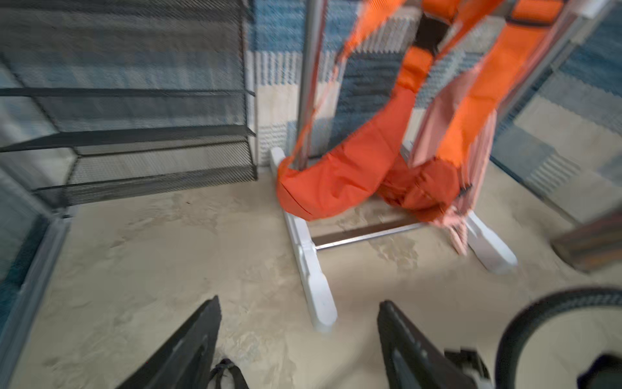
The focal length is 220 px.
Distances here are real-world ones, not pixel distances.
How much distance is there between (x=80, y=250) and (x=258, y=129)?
394 millimetres

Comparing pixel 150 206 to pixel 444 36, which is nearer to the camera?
pixel 444 36

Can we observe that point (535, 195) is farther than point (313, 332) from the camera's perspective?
Yes

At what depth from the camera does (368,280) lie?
0.396m

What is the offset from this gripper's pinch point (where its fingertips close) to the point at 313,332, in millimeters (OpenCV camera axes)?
(19, 155, 236)

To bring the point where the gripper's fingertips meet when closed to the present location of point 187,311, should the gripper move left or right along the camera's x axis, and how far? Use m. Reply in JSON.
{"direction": "left", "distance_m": 0.174}

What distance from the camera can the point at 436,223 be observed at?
0.422 meters

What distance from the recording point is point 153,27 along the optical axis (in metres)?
0.325

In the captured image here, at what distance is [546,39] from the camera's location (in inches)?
10.63

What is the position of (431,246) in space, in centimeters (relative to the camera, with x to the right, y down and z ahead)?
(27.6, 11.4, 46.0)

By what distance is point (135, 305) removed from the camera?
333 millimetres

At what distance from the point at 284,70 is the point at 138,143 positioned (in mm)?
316

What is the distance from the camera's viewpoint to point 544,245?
0.502 meters

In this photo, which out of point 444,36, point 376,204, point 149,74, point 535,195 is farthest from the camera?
point 535,195

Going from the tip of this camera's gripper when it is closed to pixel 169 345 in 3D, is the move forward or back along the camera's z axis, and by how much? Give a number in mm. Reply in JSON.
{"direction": "back", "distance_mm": 27}

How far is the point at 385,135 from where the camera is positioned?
0.374 metres

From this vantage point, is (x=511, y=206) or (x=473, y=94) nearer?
(x=473, y=94)

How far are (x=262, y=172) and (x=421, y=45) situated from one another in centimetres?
40.0

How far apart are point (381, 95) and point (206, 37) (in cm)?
42.5

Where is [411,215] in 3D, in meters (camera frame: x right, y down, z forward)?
(0.262, 0.058, 0.514)

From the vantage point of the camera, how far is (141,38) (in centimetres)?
33.0

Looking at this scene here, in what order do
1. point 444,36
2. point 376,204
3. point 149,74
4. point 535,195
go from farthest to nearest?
point 535,195 > point 376,204 > point 149,74 > point 444,36

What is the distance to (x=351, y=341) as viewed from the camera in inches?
12.94

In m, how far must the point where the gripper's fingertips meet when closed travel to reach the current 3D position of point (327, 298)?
0.258

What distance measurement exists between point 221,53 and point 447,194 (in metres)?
0.441

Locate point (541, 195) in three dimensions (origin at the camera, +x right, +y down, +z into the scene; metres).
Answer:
(0.734, 0.019, 0.661)

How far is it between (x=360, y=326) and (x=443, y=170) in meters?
0.263
